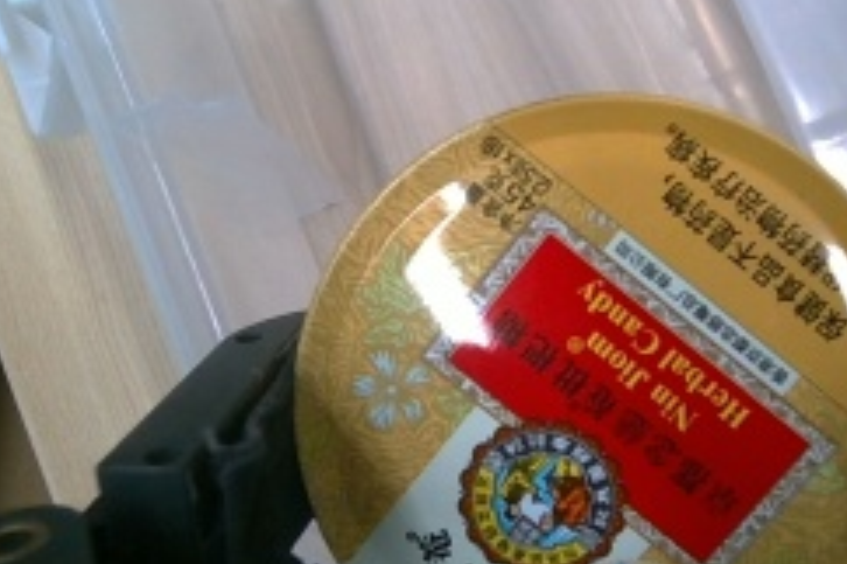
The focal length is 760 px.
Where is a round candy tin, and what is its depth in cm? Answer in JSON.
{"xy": [617, 394], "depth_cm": 7.4}
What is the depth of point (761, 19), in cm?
24.2
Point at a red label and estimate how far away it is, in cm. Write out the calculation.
Position in the image: (579, 362)
Edges: (497, 294), (756, 503)
Apparent size = sqrt((756 - 497)^2 + (503 - 294)^2) = 333 px
Actual size: about 3.3 cm
Depth = focal length * actual size / apparent size = 760 * 3.3 / 333 = 7.5 cm
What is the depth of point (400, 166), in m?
0.237
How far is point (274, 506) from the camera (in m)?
0.074
